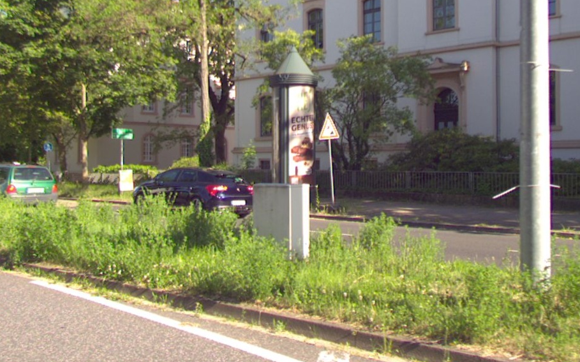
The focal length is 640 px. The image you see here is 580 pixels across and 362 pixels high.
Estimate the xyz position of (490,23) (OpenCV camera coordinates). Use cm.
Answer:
(808, -619, 2566)

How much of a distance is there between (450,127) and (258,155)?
11218 millimetres

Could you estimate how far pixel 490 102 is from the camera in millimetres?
25691

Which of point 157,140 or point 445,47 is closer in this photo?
point 445,47

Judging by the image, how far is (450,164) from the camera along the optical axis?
22193 millimetres

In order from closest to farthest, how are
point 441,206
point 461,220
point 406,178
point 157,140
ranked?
point 461,220 < point 441,206 < point 406,178 < point 157,140

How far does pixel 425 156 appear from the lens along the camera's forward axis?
2482cm

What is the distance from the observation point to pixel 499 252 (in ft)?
37.8

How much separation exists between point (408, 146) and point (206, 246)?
17.2 meters

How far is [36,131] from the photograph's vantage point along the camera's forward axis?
111 feet

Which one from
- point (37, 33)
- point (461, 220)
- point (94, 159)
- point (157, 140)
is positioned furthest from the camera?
point (94, 159)

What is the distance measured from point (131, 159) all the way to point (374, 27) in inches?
963

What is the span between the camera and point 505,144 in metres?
21.5

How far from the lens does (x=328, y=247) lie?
8.19 metres

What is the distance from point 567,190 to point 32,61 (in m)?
22.9

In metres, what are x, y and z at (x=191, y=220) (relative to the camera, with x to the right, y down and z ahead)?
(-1.40, 0.54, 8.98)

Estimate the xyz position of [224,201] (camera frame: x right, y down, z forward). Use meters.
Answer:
(-1.76, 0.52, 17.01)

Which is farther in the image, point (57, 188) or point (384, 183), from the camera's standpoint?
point (384, 183)

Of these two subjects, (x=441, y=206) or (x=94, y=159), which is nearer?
(x=441, y=206)

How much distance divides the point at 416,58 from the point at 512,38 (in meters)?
4.10

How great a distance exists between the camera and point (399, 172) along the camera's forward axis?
2408 centimetres

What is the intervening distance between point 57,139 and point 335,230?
3972 cm

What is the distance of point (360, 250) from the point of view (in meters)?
7.92
